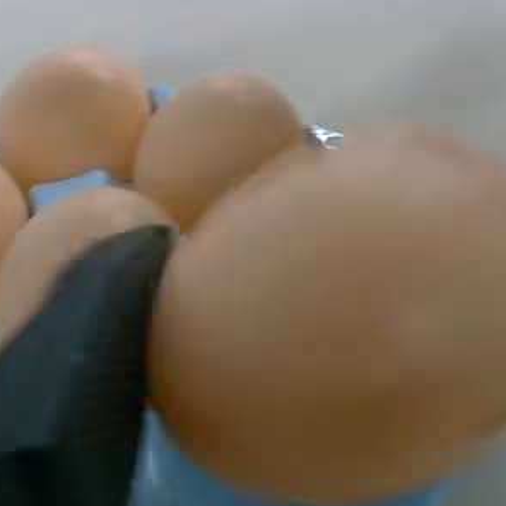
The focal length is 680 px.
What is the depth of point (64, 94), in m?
0.14
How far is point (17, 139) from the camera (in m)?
0.15
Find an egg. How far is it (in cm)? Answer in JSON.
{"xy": [354, 325], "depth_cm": 7.2}
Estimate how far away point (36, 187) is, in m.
0.14
